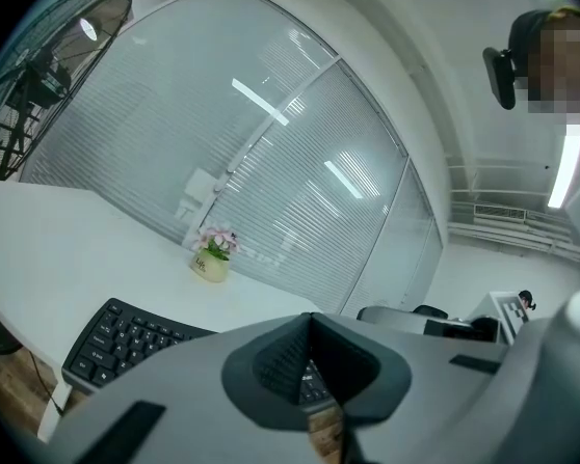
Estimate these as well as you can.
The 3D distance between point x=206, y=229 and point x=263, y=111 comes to sixty centimetres.
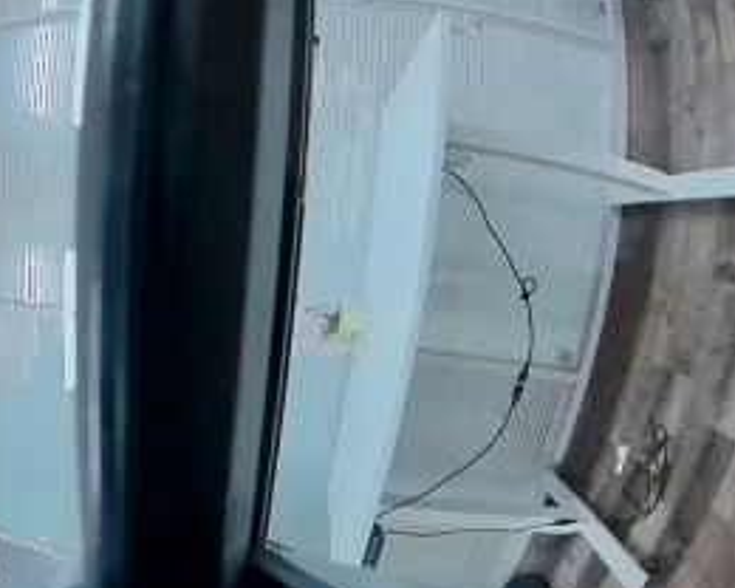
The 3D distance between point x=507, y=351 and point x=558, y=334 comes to seventeen centimetres.
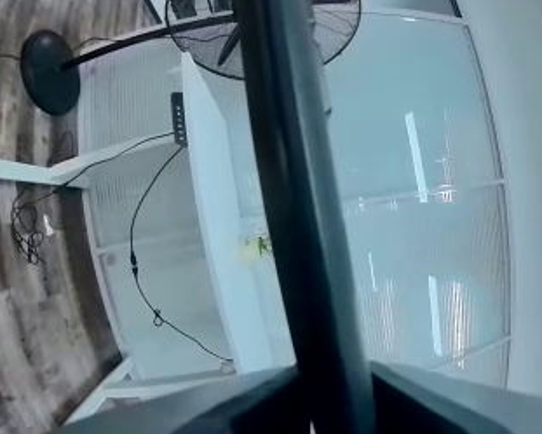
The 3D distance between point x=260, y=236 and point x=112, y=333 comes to ninety-three centimetres.
